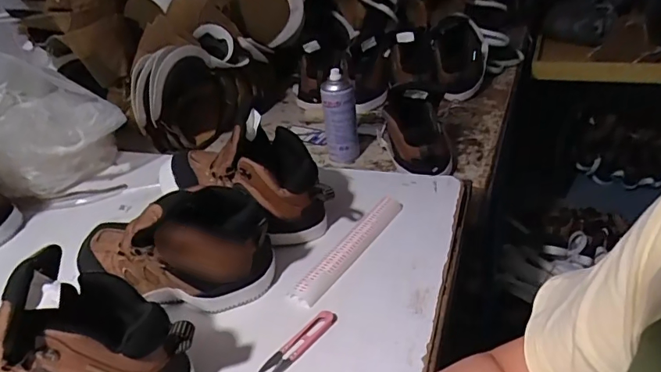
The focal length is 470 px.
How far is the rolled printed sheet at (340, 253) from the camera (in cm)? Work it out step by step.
Opposite edges: (397, 201), (297, 302)
Real size parallel to the image plane ≈ 18.8 cm
Size in the image = √((397 - 297)² + (302 - 201)²) = 142 px
Depth = focal length · real size / size in the image = 470 · 18.8 / 142 = 62.2 cm
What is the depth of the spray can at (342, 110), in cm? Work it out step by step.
Opposite edges: (334, 68), (346, 163)
Real size parallel to the image plane ≈ 19.0 cm
Size in the image = √((346 - 334)² + (163 - 68)²) = 96 px
Depth = focal length · real size / size in the image = 470 · 19.0 / 96 = 93.0 cm
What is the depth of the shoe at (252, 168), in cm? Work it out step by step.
Opposite edges: (172, 156), (327, 229)
Real size parallel to the image plane ≈ 24.6 cm
Size in the image = √((327 - 172)² + (229 - 156)²) = 171 px
Depth = focal length · real size / size in the image = 470 · 24.6 / 171 = 67.6 cm
